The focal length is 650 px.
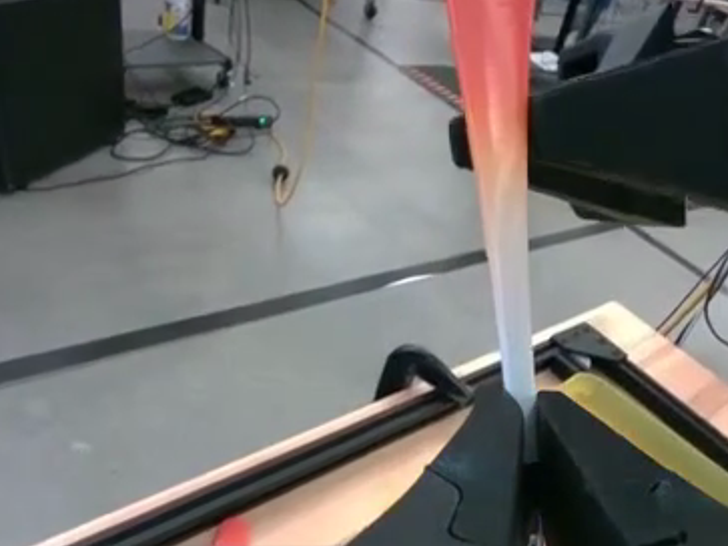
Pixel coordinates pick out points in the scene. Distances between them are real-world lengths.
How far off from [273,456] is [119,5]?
7.874ft

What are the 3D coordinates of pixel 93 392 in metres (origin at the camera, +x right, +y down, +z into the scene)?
(-0.625, 0.283, 1.629)

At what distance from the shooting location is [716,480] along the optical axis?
18.38 inches

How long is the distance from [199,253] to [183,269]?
106 millimetres

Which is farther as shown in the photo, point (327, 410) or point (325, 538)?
point (327, 410)

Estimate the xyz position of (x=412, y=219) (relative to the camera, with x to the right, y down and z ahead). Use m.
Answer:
(0.202, -0.213, 2.635)

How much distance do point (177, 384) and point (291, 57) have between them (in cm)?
272.9

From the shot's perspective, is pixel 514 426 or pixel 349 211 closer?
pixel 514 426

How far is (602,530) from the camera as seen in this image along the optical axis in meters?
0.06

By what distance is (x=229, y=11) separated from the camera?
389.8cm

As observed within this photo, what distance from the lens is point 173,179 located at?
2.56m

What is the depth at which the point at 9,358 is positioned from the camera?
1687mm

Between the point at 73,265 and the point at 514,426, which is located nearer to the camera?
the point at 514,426

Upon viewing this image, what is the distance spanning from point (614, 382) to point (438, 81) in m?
3.83

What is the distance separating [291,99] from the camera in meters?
3.44

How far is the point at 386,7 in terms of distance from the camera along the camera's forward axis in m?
5.39

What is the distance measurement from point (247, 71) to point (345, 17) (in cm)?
168.8

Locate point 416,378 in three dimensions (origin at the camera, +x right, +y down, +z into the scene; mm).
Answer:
(47, 93, 570)

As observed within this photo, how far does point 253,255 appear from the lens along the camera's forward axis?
2233 mm

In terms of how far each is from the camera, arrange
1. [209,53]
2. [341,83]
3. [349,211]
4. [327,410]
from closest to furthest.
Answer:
[327,410] < [349,211] < [209,53] < [341,83]

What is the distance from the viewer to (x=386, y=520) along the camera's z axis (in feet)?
0.21

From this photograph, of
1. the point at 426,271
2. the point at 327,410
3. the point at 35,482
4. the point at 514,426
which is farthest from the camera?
the point at 426,271

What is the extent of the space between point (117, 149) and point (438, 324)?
145.0cm
